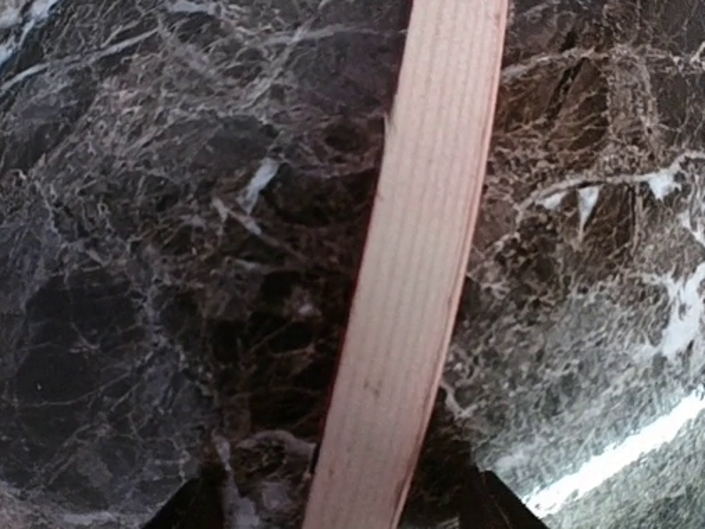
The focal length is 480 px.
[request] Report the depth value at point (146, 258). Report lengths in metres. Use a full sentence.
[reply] In camera coordinates, point (146, 258) has a depth of 0.093 metres.
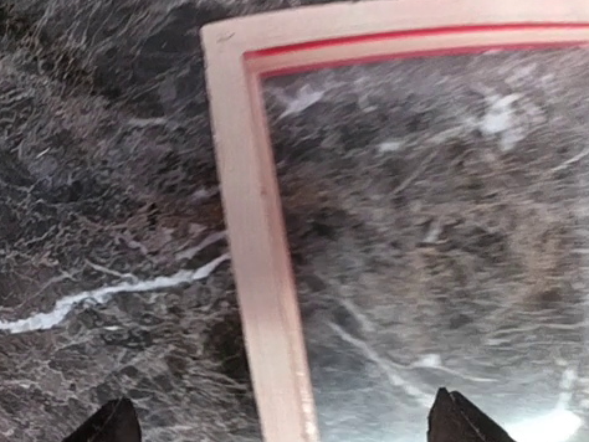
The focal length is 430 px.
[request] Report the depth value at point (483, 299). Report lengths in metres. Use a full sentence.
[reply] In camera coordinates, point (483, 299) has a depth of 0.172 metres.
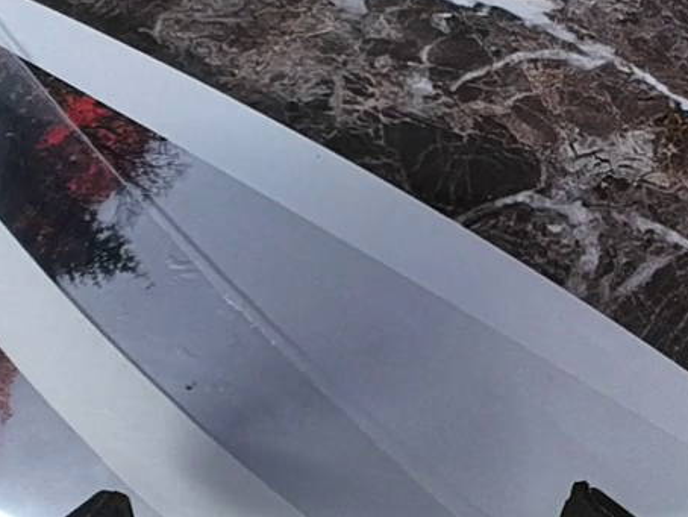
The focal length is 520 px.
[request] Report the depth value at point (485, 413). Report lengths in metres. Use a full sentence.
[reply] In camera coordinates, point (485, 413) has a depth of 0.119 metres.
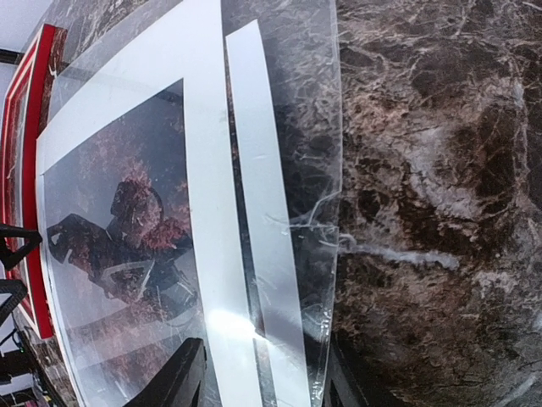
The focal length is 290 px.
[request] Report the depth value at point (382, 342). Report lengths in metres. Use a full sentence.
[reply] In camera coordinates, point (382, 342) has a depth of 0.086 metres.
